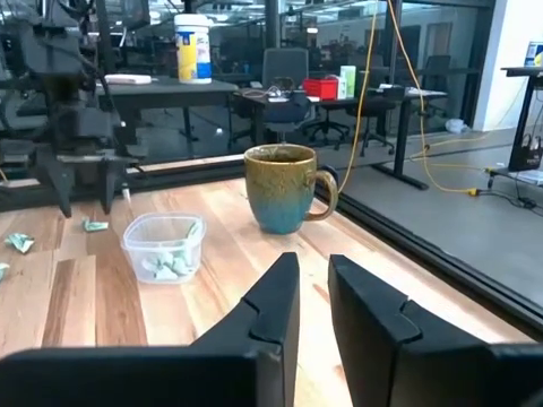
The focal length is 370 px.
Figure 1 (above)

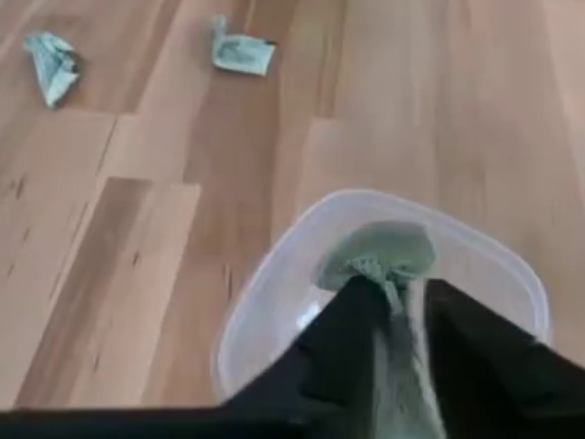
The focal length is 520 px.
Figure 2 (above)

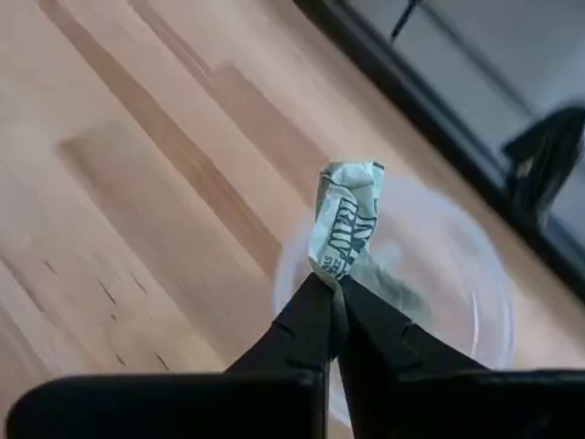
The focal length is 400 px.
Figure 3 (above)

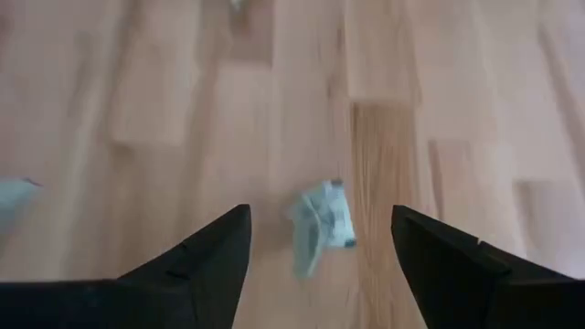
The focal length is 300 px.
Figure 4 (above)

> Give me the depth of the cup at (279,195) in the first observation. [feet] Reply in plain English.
I'd say 1.6 feet.
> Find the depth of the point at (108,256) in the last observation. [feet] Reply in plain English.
I'd say 0.4 feet.
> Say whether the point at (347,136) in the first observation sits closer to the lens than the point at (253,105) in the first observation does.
no
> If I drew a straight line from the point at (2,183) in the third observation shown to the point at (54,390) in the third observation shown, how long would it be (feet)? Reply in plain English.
Estimated: 0.7 feet.
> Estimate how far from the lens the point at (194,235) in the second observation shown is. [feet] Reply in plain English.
Roughly 0.8 feet.
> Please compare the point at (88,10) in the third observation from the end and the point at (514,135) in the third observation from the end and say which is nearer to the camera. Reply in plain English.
The point at (514,135) in the third observation from the end is closer.
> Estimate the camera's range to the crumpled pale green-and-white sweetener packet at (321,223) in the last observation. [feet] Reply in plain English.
That's 0.5 feet.
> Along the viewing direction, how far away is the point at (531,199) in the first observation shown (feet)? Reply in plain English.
9.5 feet from the camera.
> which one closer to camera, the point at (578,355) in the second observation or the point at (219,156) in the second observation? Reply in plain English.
The point at (578,355) in the second observation is in front.
